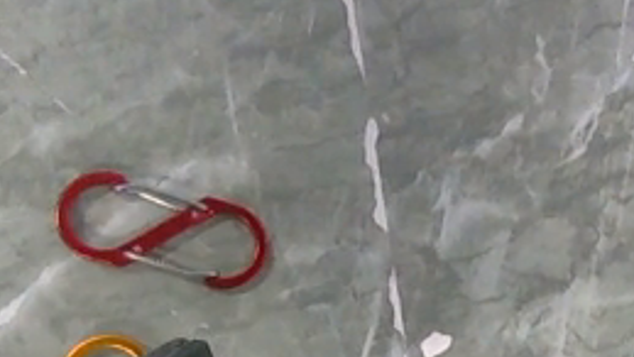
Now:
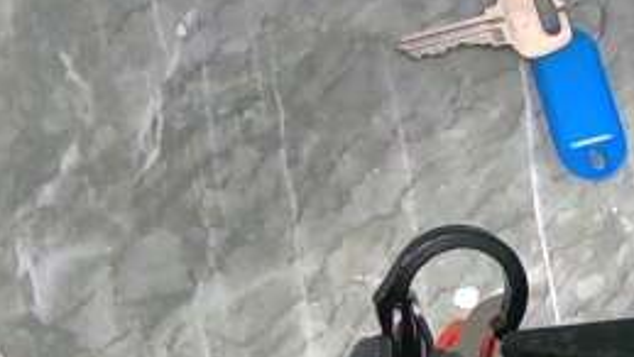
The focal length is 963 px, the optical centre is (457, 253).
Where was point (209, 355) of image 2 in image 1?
[561, 347]
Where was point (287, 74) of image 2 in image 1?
out of view
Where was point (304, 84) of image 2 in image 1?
out of view
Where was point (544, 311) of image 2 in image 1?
out of view
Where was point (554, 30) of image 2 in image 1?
out of view
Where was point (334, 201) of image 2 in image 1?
out of view
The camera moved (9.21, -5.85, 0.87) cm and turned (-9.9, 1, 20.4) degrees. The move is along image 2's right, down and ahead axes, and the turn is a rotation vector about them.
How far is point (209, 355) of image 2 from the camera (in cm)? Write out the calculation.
In image 1: (561, 347)
Lens distortion: small
Corrected for the turn = (561, 347) rotated by (9.9, -1, -20.4) degrees = (541, 144)
Parallax in x = 541 - 209 = 332 px
Pixels from centre = 541 - 457 = 84 px
Depth = (focal length × move right - pixels from centre × move ahead) / parallax = (963 × 9.21 - 84 × 0.87) / 332 = (8869.23 - 73.08) / 332 = 8796.15 / 332 = 26.5 cm
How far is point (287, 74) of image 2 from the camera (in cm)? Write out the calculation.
In image 1: out of view, so can't triangulate
Depth ≈ 27.1 cm
